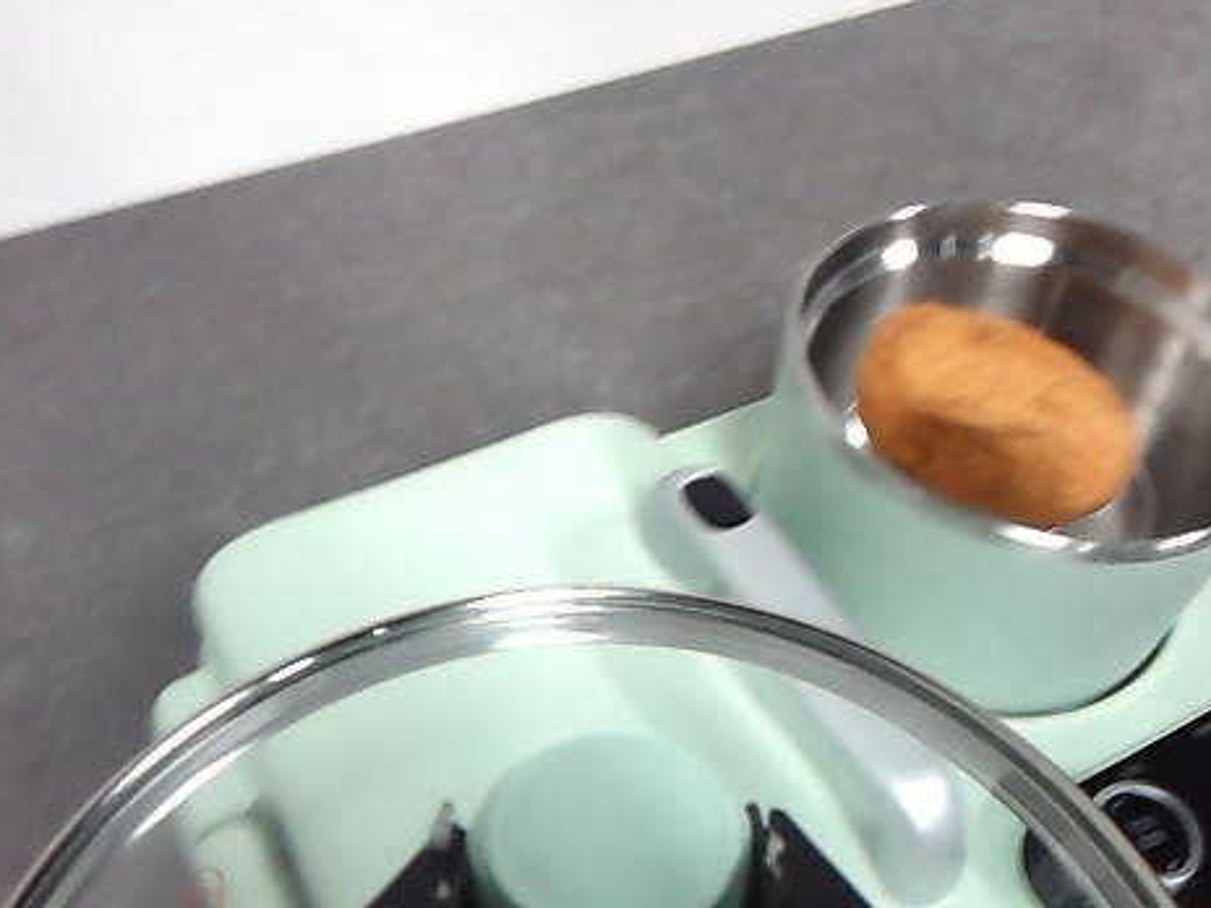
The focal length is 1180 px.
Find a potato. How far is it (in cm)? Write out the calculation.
Location: (990, 416)
Endpoints: (861, 350), (1125, 482)
Apparent size = √((1125 − 861)² + (482 − 350)²) = 295 px
Physical size ≈ 9.3 cm
Depth = focal length × physical size / apparent size = 1180 × 9.3 / 295 = 37.2 cm
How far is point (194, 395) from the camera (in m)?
0.541
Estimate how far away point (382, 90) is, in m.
0.651
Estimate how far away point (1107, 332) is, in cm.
42.1
